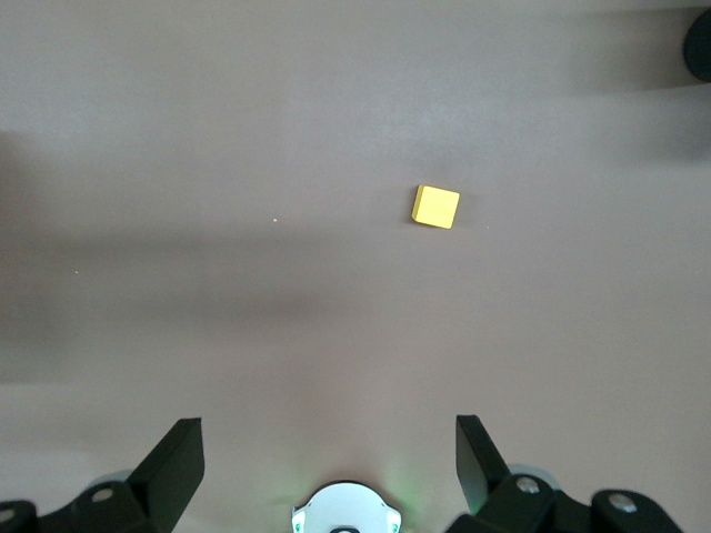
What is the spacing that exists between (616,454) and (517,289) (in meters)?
0.35

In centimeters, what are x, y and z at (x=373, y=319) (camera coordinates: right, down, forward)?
(2.4, 7.9, 66.5)

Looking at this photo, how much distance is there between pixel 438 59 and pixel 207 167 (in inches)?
13.92

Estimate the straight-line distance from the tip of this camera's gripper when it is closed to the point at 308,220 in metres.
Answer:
0.49

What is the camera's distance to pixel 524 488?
0.10 metres

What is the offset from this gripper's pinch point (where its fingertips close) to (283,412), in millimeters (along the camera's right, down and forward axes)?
(-112, 178, 542)

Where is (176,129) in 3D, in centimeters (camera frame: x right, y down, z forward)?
(-25.6, -19.5, 60.1)

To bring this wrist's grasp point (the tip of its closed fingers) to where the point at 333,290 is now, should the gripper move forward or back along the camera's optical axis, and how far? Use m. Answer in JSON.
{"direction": "forward", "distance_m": 0.491}

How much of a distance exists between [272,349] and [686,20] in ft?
2.41

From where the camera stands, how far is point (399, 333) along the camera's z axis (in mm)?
670

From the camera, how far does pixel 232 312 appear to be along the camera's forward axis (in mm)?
665

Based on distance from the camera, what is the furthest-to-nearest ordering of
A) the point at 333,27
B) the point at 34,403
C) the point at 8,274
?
the point at 34,403 > the point at 8,274 > the point at 333,27

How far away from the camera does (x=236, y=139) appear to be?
60.4 cm

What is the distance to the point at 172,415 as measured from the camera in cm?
70.9

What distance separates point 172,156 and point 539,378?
0.65 meters

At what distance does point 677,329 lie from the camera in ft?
2.18

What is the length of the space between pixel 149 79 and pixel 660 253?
77.7 centimetres

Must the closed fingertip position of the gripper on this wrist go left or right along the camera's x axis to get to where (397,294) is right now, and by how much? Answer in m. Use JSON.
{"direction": "right", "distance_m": 0.070}

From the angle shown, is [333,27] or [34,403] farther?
[34,403]

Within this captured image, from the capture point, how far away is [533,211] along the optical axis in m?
0.62

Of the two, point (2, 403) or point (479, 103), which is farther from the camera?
point (2, 403)

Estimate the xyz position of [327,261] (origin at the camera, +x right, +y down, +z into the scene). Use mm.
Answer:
(-47, -10, 644)

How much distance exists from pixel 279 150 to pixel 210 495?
600mm

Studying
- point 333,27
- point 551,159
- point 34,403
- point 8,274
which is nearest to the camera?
point 333,27

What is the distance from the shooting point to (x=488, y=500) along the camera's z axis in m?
0.10

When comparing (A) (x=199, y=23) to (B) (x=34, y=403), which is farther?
(B) (x=34, y=403)

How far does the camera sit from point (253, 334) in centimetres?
67.3
